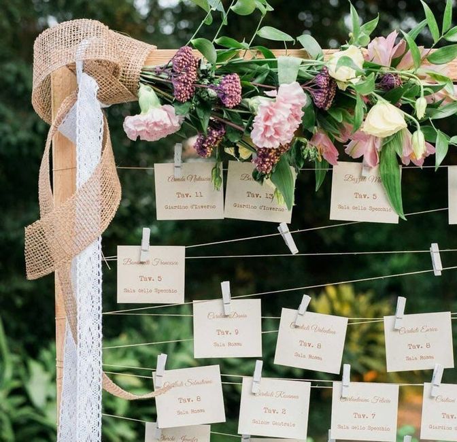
- width (the escort card at (311, 341)) (centimeters): 6.9
- the clothespin clip at (178, 160) long side (centimeters): 3.6
- max dimension of the pink carnation at (279, 117) (centimeters): 6.7
- the green leaf at (392, 173) width, estimated (centimeters): 1.9
